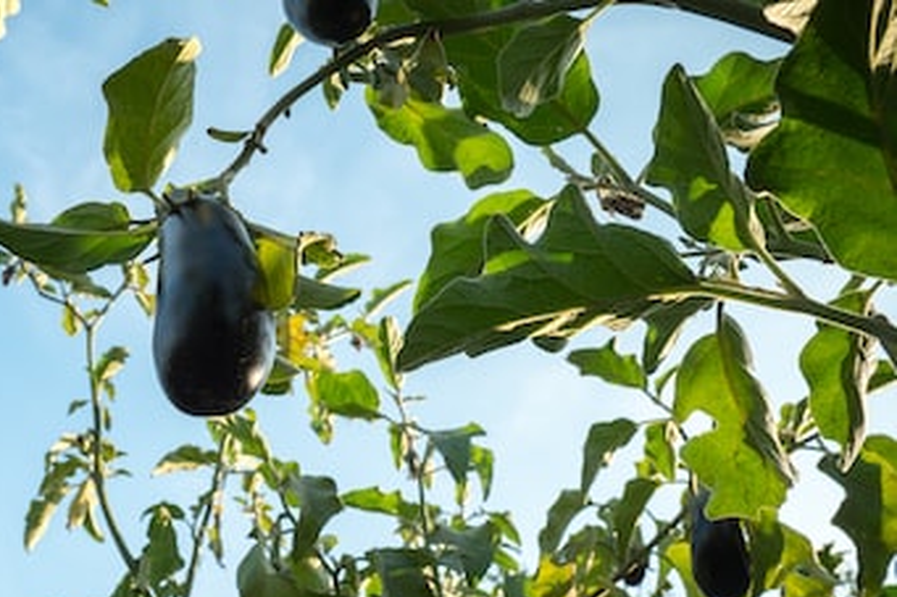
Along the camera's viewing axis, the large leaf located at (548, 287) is 877 mm out.
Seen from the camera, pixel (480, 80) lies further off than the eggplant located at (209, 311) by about 175 mm.
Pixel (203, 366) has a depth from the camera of 1027 mm.
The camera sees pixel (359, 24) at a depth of 1173 mm.
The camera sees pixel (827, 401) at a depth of 1121 mm.
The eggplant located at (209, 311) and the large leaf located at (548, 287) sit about 260 mm from each other.
